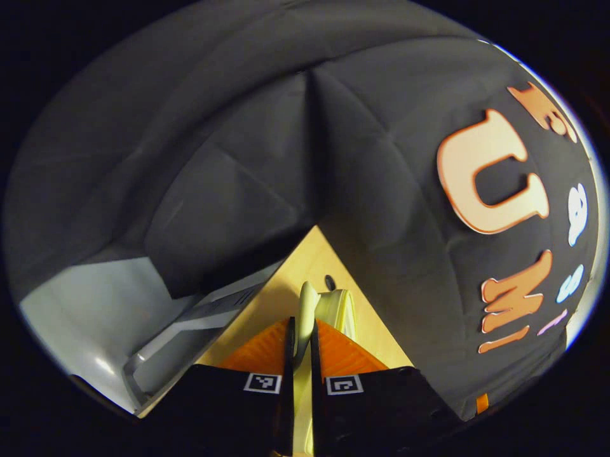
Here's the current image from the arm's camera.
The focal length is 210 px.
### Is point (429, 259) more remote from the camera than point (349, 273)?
no

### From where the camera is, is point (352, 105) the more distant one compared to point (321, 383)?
yes

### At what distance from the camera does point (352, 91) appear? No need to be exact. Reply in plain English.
Looks like 416 millimetres.

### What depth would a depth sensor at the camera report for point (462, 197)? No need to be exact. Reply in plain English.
Approximately 413 millimetres.

